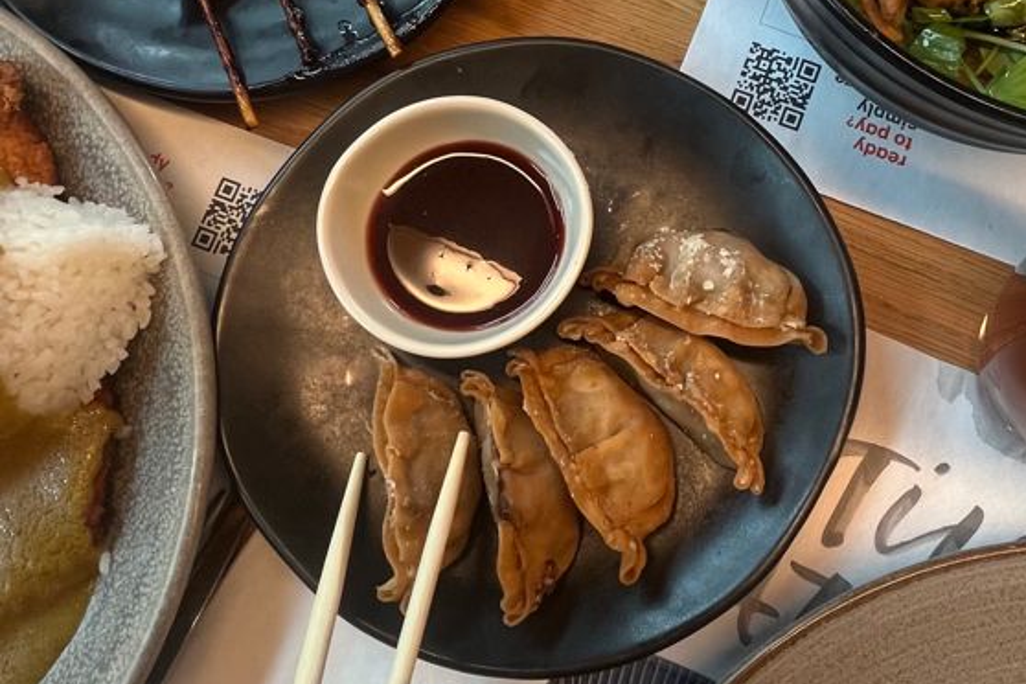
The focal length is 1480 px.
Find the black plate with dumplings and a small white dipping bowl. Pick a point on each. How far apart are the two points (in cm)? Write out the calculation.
Black plate with dumplings: pixel (633, 193), depth: about 45.1 cm
Small white dipping bowl: pixel (388, 160), depth: about 44.6 cm
Difference across the image: about 7.4 cm
Depth difference = 45.1 - 44.6 = 0.5 cm
Distance = sqrt(difference across the image^2 + depth difference^2) = sqrt(7.4^2 + 0.5^2) = 7.4 cm
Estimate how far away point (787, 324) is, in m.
0.419
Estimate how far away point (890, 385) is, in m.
0.446
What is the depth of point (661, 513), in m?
0.429
